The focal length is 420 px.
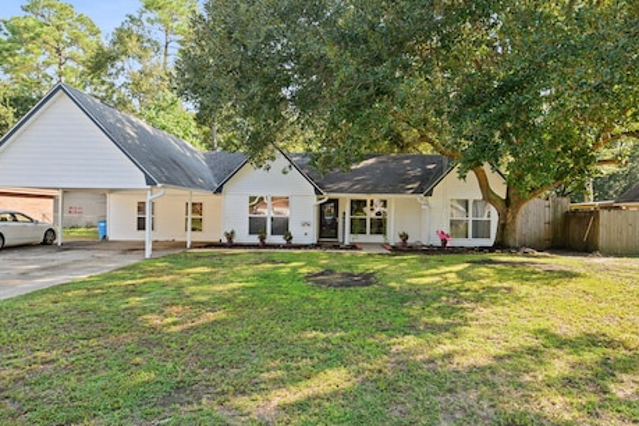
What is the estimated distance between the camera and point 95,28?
136 ft

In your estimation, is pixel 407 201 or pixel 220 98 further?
pixel 407 201

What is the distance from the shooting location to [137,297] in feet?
25.9

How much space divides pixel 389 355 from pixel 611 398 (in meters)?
2.21

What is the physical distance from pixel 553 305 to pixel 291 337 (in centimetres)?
480

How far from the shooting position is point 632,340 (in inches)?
218

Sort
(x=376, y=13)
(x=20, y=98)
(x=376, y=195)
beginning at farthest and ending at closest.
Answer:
(x=20, y=98)
(x=376, y=195)
(x=376, y=13)

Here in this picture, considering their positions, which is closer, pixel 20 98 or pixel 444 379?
pixel 444 379

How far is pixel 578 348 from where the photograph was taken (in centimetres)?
521

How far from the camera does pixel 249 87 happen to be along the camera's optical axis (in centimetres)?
1155

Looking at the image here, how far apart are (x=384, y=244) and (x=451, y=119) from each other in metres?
10.1

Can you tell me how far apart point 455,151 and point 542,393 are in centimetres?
1095

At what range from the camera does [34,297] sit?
7.80 meters

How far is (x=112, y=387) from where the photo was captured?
13.4 feet

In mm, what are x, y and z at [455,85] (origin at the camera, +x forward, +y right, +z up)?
(10929, 3534, 3281)

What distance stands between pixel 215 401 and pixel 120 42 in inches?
1404

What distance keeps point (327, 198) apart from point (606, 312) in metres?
13.2

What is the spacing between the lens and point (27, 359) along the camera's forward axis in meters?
4.73

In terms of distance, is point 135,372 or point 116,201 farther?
point 116,201

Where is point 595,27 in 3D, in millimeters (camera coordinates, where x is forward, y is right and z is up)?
(8090, 5307, 3568)

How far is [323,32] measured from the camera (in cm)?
1024

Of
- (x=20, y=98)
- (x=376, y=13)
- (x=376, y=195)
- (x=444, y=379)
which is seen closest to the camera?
(x=444, y=379)

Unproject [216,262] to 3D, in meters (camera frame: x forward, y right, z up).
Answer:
(12.63, -3.04, -1.47)
